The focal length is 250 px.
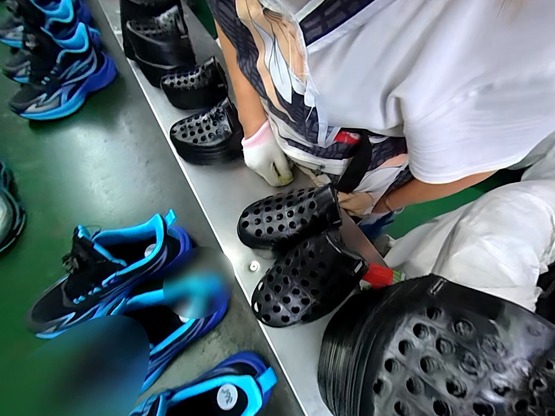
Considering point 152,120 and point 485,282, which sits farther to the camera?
point 152,120

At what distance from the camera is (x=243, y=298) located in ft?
1.361

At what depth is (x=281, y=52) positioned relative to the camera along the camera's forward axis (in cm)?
22.7

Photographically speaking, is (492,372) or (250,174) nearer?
(492,372)

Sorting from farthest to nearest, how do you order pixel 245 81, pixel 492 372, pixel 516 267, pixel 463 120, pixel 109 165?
pixel 109 165
pixel 516 267
pixel 245 81
pixel 463 120
pixel 492 372

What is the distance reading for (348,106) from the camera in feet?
0.733

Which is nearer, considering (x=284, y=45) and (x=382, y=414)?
(x=382, y=414)

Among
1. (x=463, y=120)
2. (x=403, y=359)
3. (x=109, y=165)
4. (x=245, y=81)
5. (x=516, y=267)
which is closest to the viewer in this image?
(x=403, y=359)

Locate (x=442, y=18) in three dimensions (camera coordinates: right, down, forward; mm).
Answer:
(98, -113, 146)

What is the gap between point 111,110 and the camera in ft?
2.037

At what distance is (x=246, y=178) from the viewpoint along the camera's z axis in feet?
1.699

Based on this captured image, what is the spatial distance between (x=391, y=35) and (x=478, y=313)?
0.192 metres

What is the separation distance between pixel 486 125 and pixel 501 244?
1.287 feet

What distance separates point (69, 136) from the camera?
58.0 centimetres

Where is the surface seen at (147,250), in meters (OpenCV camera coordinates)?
(-0.219, 0.072, 0.414)

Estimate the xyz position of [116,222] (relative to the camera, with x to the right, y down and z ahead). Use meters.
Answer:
(-0.315, 0.028, 0.481)

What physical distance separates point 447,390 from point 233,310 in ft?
1.040

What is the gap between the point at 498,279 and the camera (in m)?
0.430

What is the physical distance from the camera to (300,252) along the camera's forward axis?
0.256 metres

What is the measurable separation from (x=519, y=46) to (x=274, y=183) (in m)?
0.366

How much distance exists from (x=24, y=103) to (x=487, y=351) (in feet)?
2.917

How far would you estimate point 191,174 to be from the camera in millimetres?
502

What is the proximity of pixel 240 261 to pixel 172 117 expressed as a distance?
0.388m
